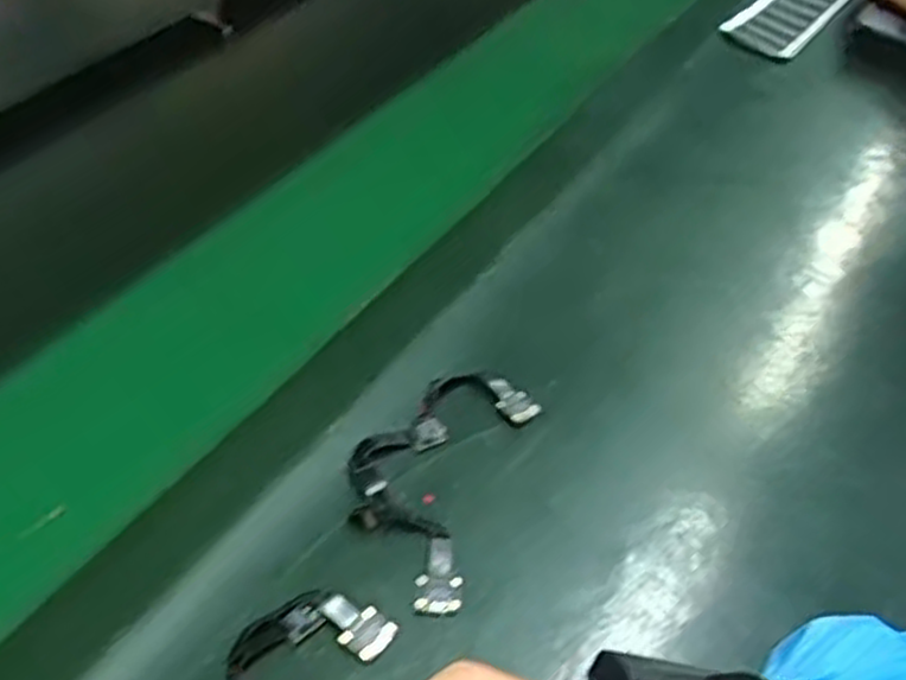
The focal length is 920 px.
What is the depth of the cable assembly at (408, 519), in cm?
49.7
